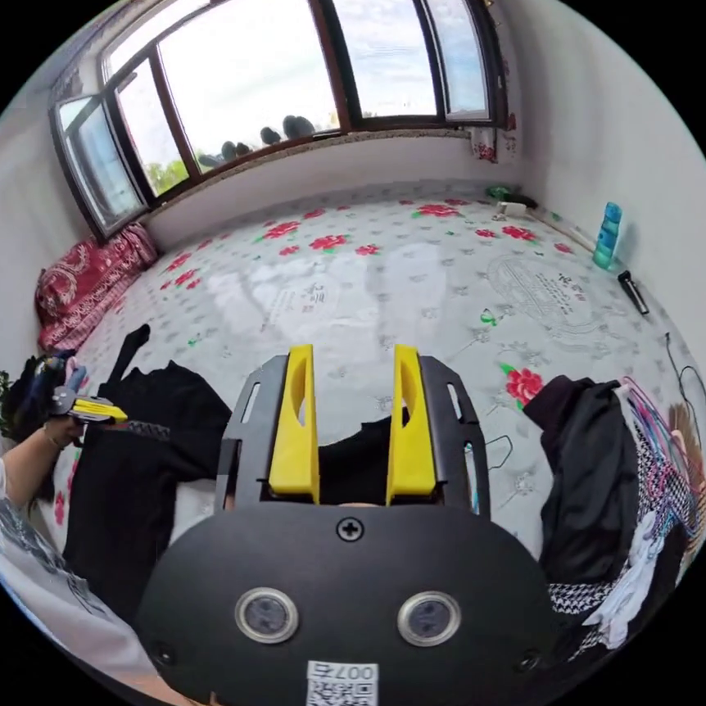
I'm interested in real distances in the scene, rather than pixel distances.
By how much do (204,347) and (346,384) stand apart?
368 millimetres

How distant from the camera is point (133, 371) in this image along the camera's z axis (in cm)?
45.5

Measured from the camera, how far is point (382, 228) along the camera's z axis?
0.74 meters

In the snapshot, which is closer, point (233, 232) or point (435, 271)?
point (435, 271)

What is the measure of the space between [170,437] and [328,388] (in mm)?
298

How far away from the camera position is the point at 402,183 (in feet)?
3.34

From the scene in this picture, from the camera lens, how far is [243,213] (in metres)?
1.15

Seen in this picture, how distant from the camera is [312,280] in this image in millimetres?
579

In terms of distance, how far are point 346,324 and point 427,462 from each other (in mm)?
396

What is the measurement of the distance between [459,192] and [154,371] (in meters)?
1.52

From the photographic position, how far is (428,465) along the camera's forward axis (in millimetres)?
64

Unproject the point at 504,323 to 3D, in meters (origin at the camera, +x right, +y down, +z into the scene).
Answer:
(0.295, -0.055, 0.392)

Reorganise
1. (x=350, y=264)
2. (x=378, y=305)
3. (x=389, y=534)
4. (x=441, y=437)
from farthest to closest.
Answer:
(x=350, y=264)
(x=378, y=305)
(x=441, y=437)
(x=389, y=534)

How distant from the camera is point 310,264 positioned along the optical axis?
2.089 feet

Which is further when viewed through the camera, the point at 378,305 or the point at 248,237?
the point at 248,237

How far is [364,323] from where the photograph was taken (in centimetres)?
44.3

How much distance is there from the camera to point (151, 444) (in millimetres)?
316

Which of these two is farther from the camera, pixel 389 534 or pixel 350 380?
pixel 350 380

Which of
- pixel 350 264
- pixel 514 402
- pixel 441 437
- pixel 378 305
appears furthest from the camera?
pixel 350 264

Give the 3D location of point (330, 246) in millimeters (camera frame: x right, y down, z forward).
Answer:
(-70, -346, 700)

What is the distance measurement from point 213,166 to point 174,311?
1210 mm

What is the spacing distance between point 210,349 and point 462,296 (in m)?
0.58

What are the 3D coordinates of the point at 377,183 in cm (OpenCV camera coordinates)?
(14.1, -89.6, 102.8)
